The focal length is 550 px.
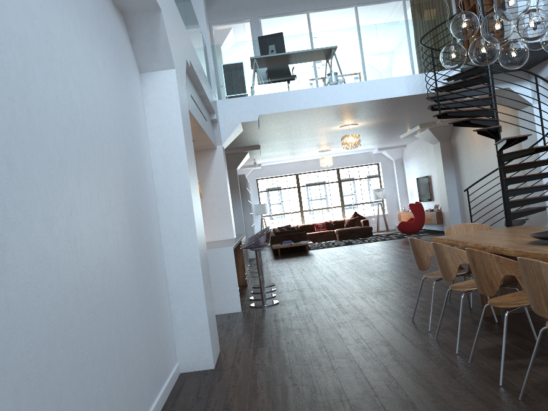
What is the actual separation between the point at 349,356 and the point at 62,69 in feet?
10.1

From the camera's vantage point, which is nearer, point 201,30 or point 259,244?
point 259,244

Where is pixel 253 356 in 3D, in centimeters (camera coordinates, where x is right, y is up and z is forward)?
(-18, -133, 481)

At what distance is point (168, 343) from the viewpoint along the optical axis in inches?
170

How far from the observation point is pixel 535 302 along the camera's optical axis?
2.91 m

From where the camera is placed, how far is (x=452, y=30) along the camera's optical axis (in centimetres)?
477

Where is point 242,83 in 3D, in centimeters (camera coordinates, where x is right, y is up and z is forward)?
(-57, 220, 988)

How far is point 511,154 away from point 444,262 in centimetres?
490

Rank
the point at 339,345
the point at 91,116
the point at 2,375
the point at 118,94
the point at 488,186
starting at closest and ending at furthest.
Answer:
the point at 2,375, the point at 91,116, the point at 118,94, the point at 339,345, the point at 488,186

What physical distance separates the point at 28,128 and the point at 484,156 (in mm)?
12402

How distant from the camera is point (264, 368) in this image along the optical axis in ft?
14.4

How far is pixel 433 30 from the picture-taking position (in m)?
9.66

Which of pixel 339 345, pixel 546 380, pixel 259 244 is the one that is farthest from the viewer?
pixel 259 244

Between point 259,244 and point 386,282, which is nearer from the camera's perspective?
point 259,244

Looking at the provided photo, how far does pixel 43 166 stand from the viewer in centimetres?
226

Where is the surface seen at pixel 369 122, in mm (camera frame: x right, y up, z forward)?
(2200, 1907, 12742)

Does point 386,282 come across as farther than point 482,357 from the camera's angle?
Yes

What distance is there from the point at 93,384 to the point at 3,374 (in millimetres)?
845

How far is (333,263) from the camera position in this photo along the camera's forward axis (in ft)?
38.0

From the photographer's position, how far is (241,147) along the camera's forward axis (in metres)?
14.0

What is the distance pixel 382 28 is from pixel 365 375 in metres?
7.57

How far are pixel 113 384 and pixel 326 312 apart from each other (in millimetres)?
3855

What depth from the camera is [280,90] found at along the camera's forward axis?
32.5 feet
